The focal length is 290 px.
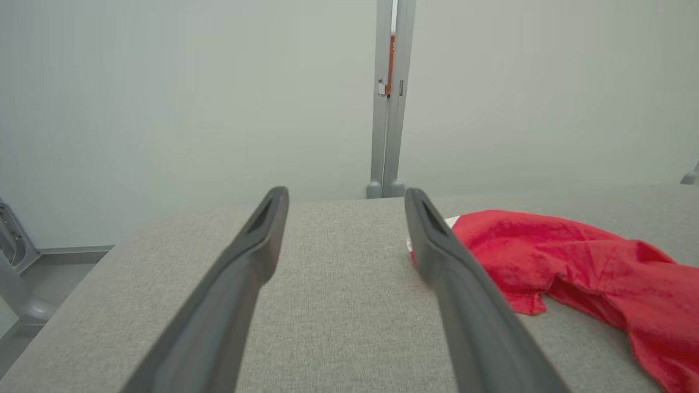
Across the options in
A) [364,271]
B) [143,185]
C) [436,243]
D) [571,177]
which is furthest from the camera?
[571,177]

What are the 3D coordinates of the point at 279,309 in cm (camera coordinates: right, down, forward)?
(-6.9, 11.1, 28.8)

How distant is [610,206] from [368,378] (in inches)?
18.62

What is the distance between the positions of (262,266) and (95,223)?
0.96 meters

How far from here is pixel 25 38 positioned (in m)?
0.52

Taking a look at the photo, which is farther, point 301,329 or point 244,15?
point 244,15

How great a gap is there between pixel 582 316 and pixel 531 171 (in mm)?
641

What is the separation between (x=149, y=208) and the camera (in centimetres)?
75.8

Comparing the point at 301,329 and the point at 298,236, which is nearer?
the point at 301,329

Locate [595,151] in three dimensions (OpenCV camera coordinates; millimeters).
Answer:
(685, -127, 814)

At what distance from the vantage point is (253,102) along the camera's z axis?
2.126 feet

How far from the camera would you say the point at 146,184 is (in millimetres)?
720

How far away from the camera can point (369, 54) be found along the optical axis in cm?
62.5

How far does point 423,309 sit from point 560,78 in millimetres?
717

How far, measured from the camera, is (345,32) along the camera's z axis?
59.8 cm

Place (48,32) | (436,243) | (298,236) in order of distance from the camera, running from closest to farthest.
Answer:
1. (436,243)
2. (298,236)
3. (48,32)

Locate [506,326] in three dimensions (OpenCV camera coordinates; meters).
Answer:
(0.032, 0.027, 0.061)

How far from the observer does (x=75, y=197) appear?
71.5 centimetres

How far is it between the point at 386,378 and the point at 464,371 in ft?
0.67

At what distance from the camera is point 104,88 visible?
1.942ft

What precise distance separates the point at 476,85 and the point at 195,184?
2.427 ft

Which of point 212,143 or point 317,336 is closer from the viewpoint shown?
point 317,336

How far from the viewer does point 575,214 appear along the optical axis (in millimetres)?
442
